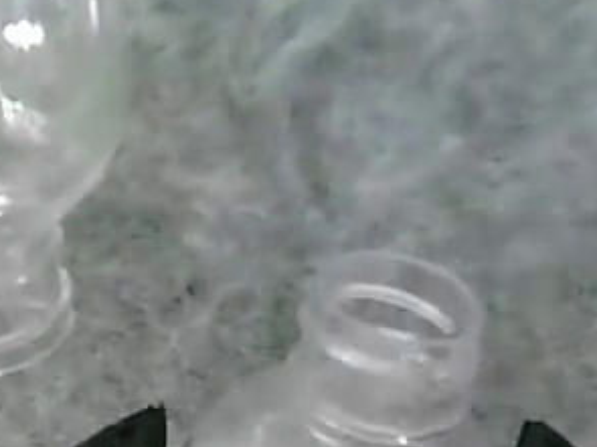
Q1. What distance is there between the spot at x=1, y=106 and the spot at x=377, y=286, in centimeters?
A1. 5.6 centimeters

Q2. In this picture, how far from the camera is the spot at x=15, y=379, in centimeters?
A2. 14.0 centimeters

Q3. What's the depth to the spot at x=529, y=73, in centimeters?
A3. 11.2 centimeters

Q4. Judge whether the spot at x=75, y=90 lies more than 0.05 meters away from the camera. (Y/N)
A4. Y

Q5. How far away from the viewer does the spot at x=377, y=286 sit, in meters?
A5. 0.123 meters

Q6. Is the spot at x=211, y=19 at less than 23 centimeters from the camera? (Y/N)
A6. Y

